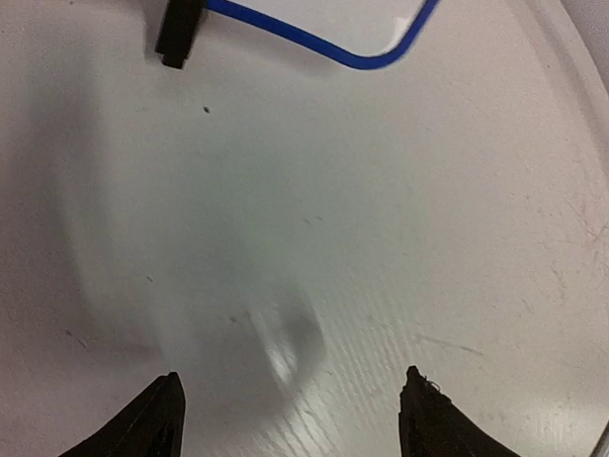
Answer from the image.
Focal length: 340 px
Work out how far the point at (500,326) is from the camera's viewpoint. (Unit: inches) About 6.9 in from the camera.
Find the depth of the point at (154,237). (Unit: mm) Somewhere near 111 mm.
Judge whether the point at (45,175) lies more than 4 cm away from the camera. Yes.
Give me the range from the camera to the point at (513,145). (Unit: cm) 20.8 cm or so.
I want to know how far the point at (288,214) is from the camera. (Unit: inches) 5.2 in, roughly.
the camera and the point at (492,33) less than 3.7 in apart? No.
